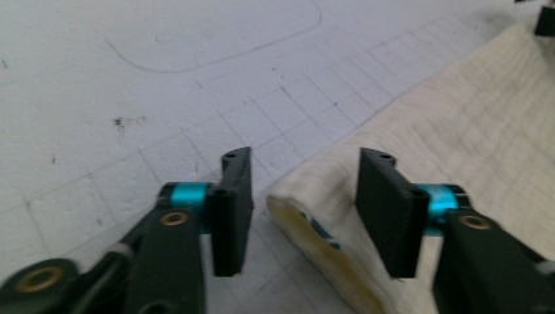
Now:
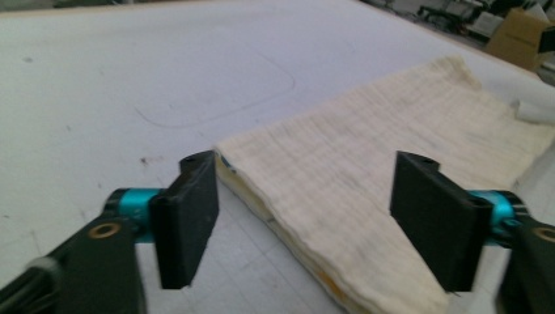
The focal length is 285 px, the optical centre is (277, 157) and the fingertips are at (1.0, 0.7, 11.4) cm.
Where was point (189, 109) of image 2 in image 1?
[182, 46]
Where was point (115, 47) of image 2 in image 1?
out of view
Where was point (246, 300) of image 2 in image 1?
out of view
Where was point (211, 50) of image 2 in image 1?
out of view
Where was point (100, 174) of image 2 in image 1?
[54, 142]
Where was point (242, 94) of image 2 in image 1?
[255, 29]
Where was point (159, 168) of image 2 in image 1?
[140, 134]
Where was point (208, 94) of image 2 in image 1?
[209, 25]
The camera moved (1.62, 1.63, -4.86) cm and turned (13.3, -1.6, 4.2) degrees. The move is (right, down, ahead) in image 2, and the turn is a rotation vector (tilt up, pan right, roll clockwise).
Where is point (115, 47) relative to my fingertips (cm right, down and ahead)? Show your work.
Same point in image 1: out of view, so can't triangulate
Depth by eye ≈ 26.6 cm
Right of the camera ≈ -15.3 cm
Down from the camera ≈ -10.3 cm
Offset = (right, down, depth) − fingertips = (-15.3, -10.3, 26.6) − (1.0, 0.7, 11.4) = (-16.3, -11.0, 15.2) cm
If I closed now, would that point be between the fingertips? no
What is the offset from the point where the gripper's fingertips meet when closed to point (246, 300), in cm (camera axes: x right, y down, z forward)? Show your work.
Same point in image 1: out of view, so can't triangulate
Depth by eye ≈ 12.4 cm
Right of the camera = (x − centre x) × depth / focal length = (246 − 277) × 12.4 / 285 = -1.3 cm
Down from the camera = (y − centre y) × depth / focal length = (300 − 157) × 12.4 / 285 = 6.2 cm
Offset = (right, down, depth) − fingertips = (-1.3, 6.2, 12.4) − (1.0, 0.7, 11.4) = (-2.3, 5.5, 1.0) cm
If I closed now, would that point be between the fingertips? no
